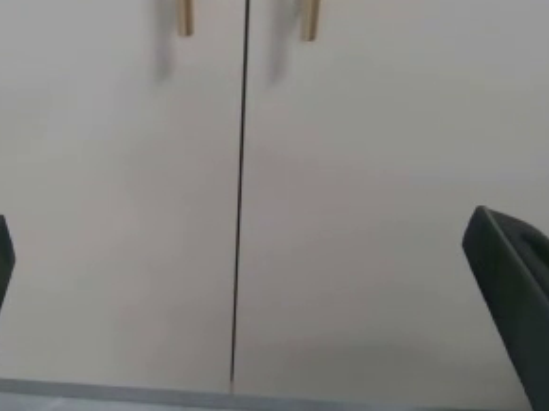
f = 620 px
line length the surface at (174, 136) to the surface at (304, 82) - 10.1 centimeters
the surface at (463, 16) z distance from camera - 40.9 centimeters
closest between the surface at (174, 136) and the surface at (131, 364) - the surface at (174, 136)
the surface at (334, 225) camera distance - 51.5 centimeters
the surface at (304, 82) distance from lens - 43.3 centimeters
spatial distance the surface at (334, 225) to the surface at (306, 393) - 23.5 centimeters
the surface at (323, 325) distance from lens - 59.4 centimeters
